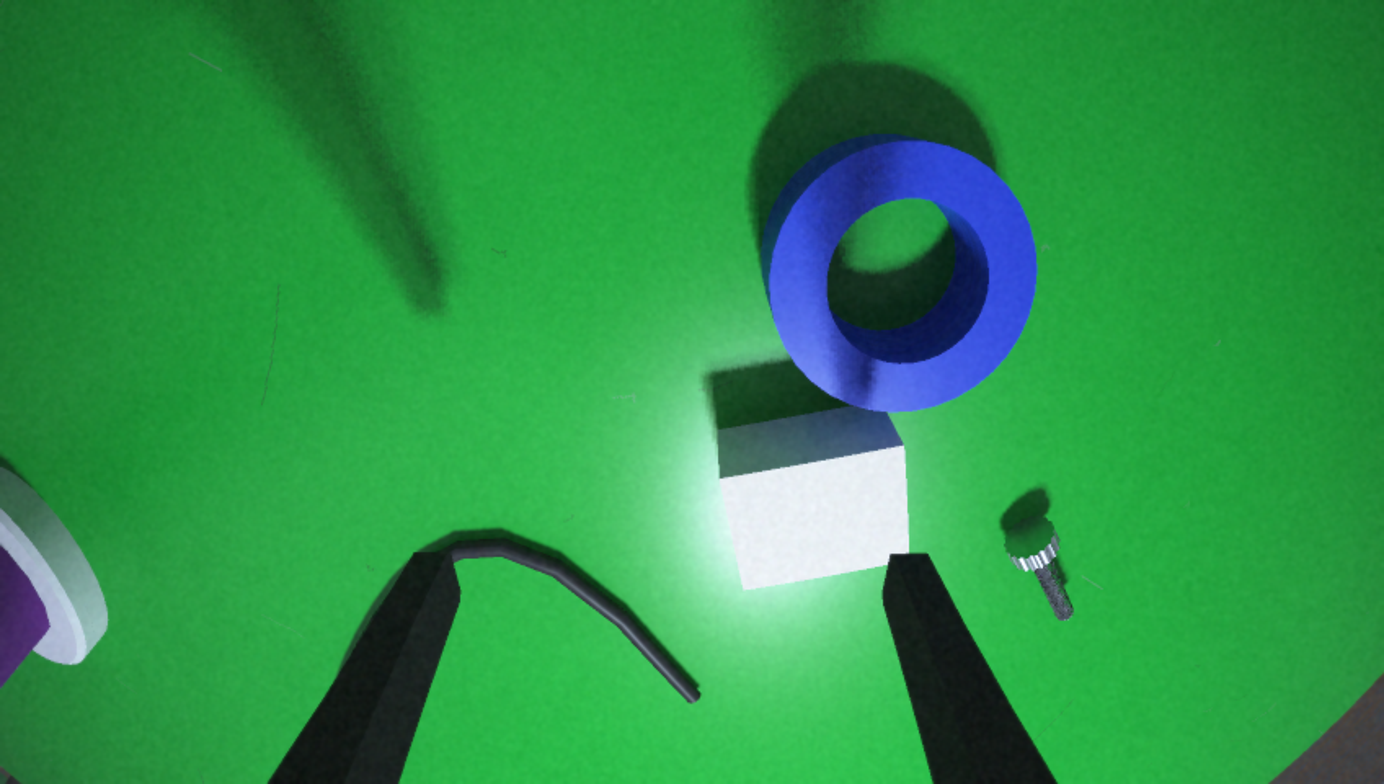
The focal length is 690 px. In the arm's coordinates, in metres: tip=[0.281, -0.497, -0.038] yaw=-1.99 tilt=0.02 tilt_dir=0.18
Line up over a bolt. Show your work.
Bolt: at (1037, 552)
Where the gripper would land: (677, 437)
Error right in the image ≈ 0.090 m
Error up in the image ≈ -0.027 m
Image right, in the arm's axes = (cos(yaw), sin(yaw)) = (cos(-1.99), sin(-1.99)) = (-0.407, -0.913)
Image up, in the arm's axes = (-sin(yaw), cos(yaw)) = (0.913, -0.407)
Move = error right · image right + error up · image up = 0.090 · (-0.407, -0.913) + (-0.027) · (0.913, -0.407) = (-0.061, -0.071) m
New position = tip + move = (0.281, -0.497) + (-0.061, -0.071) = (0.220, -0.568) m
Distance to move = √((-0.061)² + (-0.071)²) = 0.094 m
Lined up to begin with (within 0.02 m)? 0.094 ≥ 0.02, so no
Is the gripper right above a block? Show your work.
Block: at (813, 495)
Where the gripper would land: (677, 437)
Error right in the image ≈ 0.029 m
Error up in the image ≈ -0.003 m
Image right, in the arm's axes = (cos(yaw), sin(yaw)) = (cos(-1.99), sin(-1.99)) = (-0.407, -0.913)
Image up, in the arm's axes = (-sin(yaw), cos(yaw)) = (0.913, -0.407)
Move = error right · image right + error up · image up = 0.029 · (-0.407, -0.913) + (-0.003) · (0.913, -0.407) = (-0.015, -0.025) m
New position = tip + move = (0.281, -0.497) + (-0.015, -0.025) = (0.266, -0.522) m
Distance to move = √((-0.015)² + (-0.025)²) = 0.029 m
Lined up (within 0.02 m)? 0.029 ≥ 0.02, so no
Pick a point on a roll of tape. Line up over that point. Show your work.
Roll of tape: at (957, 319)
Where the gripper would land: (677, 437)
Error right in the image ≈ 0.057 m
Error up in the image ≈ 0.033 m
Image right, in the arm's axes = (cos(yaw), sin(yaw)) = (cos(-1.99), sin(-1.99)) = (-0.407, -0.913)
Image up, in the arm's axes = (-sin(yaw), cos(yaw)) = (0.913, -0.407)
Move = error right · image right + error up · image up = 0.057 · (-0.407, -0.913) + 0.033 · (0.913, -0.407) = (0.007, -0.065) m
New position = tip + move = (0.281, -0.497) + (0.007, -0.065) = (0.288, -0.562) m
Distance to move = √(0.007² + (-0.065)²) = 0.065 m
Lined up to begin with (within 0.02 m)? 0.065 ≥ 0.02, so no
